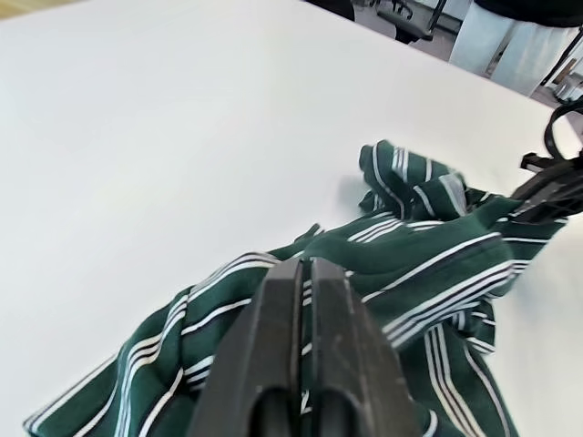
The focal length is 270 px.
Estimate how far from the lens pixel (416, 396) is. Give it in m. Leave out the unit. 0.130
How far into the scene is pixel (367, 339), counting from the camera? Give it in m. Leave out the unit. 0.061
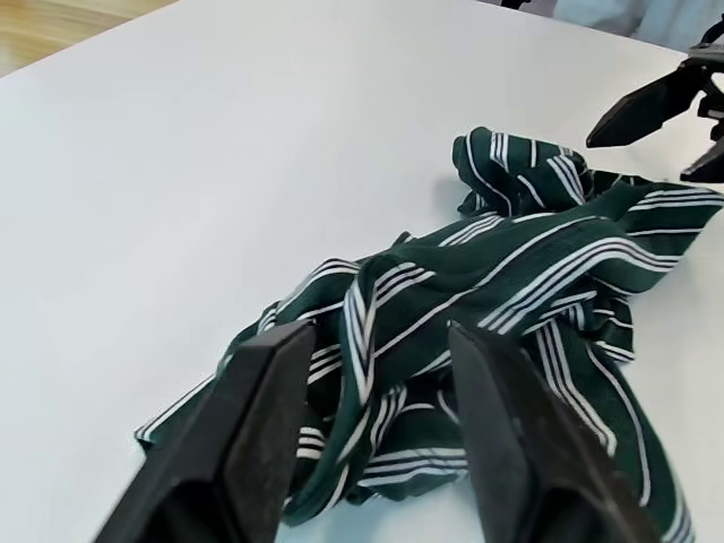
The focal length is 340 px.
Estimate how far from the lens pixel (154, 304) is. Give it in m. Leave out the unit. 0.177
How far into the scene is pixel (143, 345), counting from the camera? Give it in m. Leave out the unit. 0.164
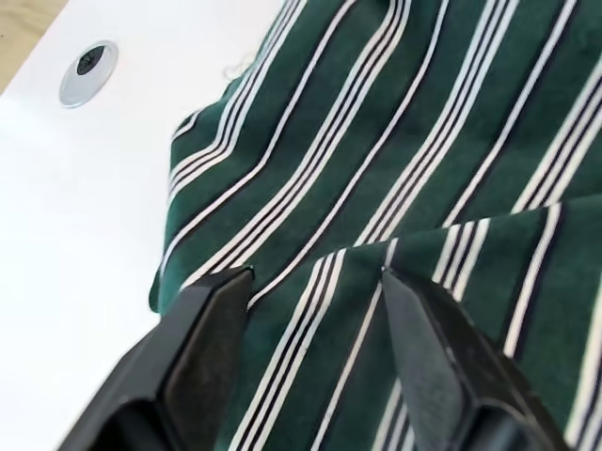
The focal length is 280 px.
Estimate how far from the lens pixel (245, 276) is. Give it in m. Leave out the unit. 0.091
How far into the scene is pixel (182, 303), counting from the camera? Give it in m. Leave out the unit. 0.067
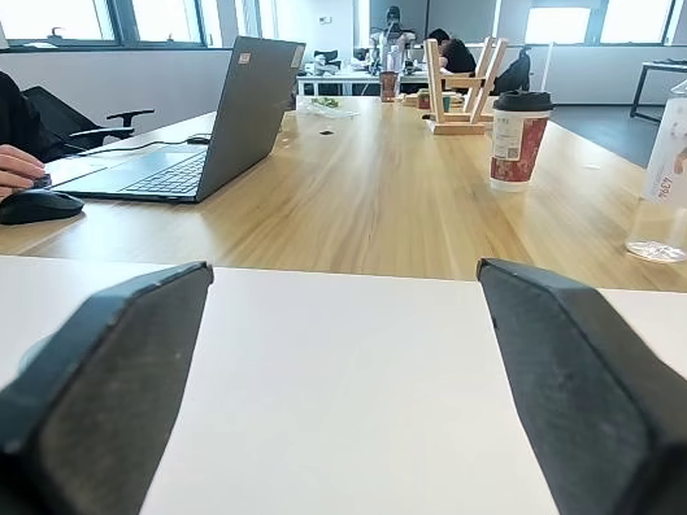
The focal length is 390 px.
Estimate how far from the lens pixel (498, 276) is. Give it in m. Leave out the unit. 0.093
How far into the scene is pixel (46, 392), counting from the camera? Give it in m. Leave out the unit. 0.053
